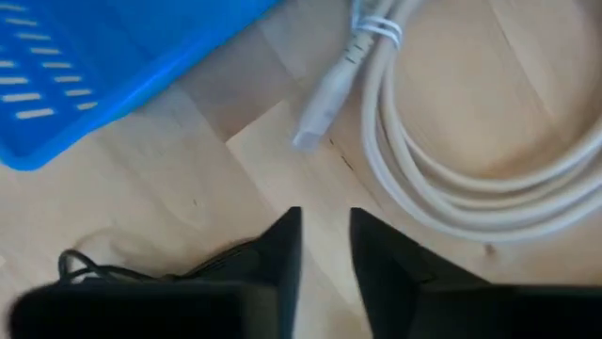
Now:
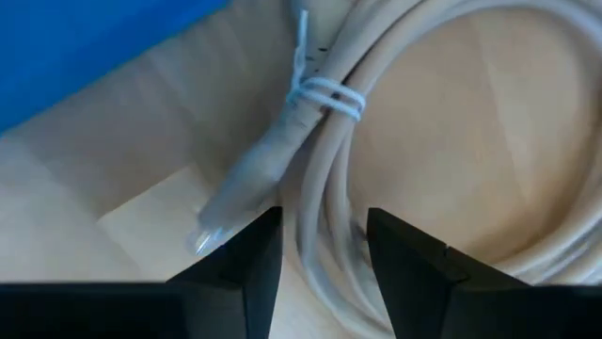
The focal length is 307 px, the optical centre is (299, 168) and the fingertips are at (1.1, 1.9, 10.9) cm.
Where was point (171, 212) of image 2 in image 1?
[272, 135]
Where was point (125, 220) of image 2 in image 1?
[243, 143]
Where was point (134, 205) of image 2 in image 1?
[249, 131]
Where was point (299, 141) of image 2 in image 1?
[359, 62]
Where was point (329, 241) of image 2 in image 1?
[386, 143]
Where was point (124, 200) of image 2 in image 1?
[243, 126]
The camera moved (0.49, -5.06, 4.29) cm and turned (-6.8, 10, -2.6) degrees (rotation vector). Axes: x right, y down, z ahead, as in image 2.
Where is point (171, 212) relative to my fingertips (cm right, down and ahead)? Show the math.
Same point in image 1: (272, 135)
Lens distortion: small
Corrected for the turn = (272, 135) rotated by (6.8, -10, 2.6) degrees = (218, 93)
Parallax in y = 93 - 212 = -119 px
Pixels from centre = 93 - 168 = -75 px
Depth = (focal length * move down - pixels from centre * move ahead) / parallax = (307 * (-5.06) - (-75) * 4.29) / (-119) = (-1553.42 - (-321.75)) / (-119) = -1231.67 / (-119) = 10.4 cm
Right of the camera = (x - centre x) * depth / focal length = (171 - 299) * 10.4 / 307 = -4.3 cm
Down from the camera = (y - centre y) * depth / focal length = (212 - 168) * 10.4 / 307 = 1.5 cm
From the fingertips = (right, down, depth) - fingertips = (-4.3, 1.5, 10.4) - (1.1, 1.9, 10.9) = (-5.4, -0.4, -0.5) cm
Would the fingertips close on that exact spot? no
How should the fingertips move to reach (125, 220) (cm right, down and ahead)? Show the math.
Same point in image 1: (243, 143)
Lens distortion: small
Corrected for the turn = (243, 143) rotated by (6.8, -10, 2.6) degrees = (186, 100)
Parallax in y = 100 - 220 = -120 px
Pixels from centre = 100 - 168 = -68 px
Depth = (focal length * move down - pixels from centre * move ahead) / parallax = (307 * (-5.06) - (-68) * 4.29) / (-120) = (-1553.42 - (-291.72)) / (-120) = -1261.7 / (-120) = 10.5 cm
Right of the camera = (x - centre x) * depth / focal length = (125 - 299) * 10.5 / 307 = -6.0 cm
Down from the camera = (y - centre y) * depth / focal length = (220 - 168) * 10.5 / 307 = 1.8 cm
From the fingertips = (right, down, depth) - fingertips = (-6.0, 1.8, 10.5) - (1.1, 1.9, 10.9) = (-7.1, -0.1, -0.4) cm
Would the fingertips close on that exact spot? no
